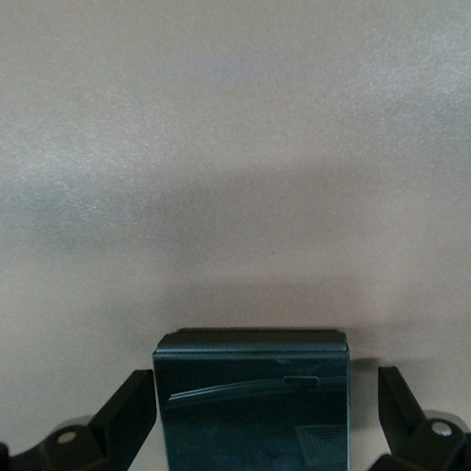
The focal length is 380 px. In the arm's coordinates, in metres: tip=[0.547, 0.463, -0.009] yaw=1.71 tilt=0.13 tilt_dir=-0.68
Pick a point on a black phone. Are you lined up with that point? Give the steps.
Black phone: at (251, 408)
Spot straight below the gripper: (266, 375)
Offset right in the picture: about -0.001 m
Offset up in the picture: about 0.006 m (measured in the arm's xy plane; from this camera angle, the point appears below the landing spot)
Picture right, in the arm's axes = (cos(yaw), sin(yaw)) = (cos(1.71), sin(1.71)) = (-0.139, 0.990)
Picture up, in the arm's axes = (-sin(yaw), cos(yaw)) = (-0.990, -0.139)
Move = offset right * picture right + offset up * picture up = -0.001 * (-0.139, 0.990) + 0.006 * (-0.990, -0.139) = (-0.006, -0.002) m
Target = tip + move = (0.547, 0.463) + (-0.006, -0.002) = (0.541, 0.461) m
Length of the move = sqrt((-0.006)^2 + (-0.002)^2) = 0.006 m
Lined up (within 0.02 m)? 0.006 < 0.02, so yes
